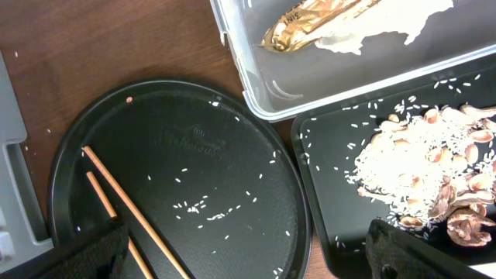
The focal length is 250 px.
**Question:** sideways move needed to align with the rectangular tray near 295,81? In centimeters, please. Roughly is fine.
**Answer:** right: 6

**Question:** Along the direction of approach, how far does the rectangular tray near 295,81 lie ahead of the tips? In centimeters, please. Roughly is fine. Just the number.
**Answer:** 22

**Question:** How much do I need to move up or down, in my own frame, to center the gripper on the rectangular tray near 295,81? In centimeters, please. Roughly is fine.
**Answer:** up: 1

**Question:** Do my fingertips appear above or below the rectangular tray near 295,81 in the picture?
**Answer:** below

